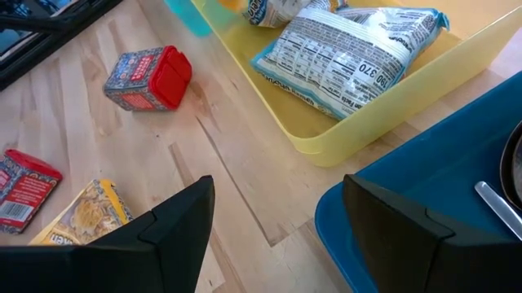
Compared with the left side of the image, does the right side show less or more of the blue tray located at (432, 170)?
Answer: More
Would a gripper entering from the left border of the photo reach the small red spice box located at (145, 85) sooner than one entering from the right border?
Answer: Yes
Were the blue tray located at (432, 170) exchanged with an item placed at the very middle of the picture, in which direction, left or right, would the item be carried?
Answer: Right
